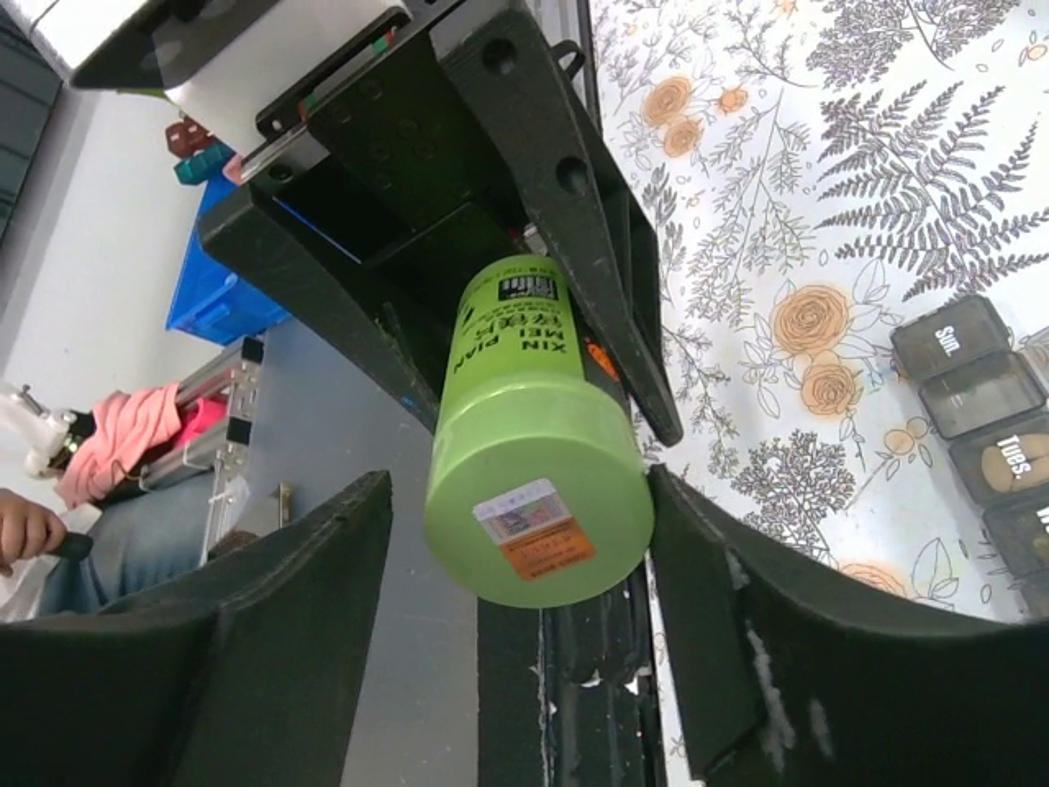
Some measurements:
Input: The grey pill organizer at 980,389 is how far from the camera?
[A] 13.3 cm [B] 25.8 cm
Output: [B] 25.8 cm
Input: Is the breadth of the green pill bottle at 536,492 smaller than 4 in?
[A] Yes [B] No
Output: [A] Yes
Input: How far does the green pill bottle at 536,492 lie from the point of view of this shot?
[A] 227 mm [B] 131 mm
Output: [B] 131 mm
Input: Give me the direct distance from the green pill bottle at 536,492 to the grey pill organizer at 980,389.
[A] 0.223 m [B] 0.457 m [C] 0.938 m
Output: [A] 0.223 m
